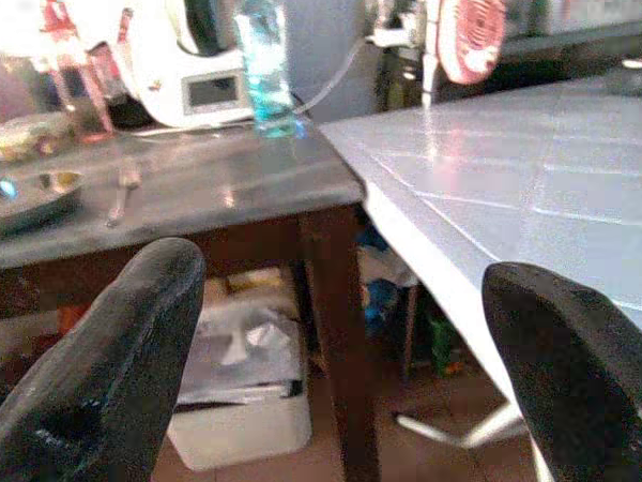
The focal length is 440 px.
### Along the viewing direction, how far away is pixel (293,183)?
50.6 cm

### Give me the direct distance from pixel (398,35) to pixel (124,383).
88.6 cm

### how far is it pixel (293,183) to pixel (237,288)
65.7 cm

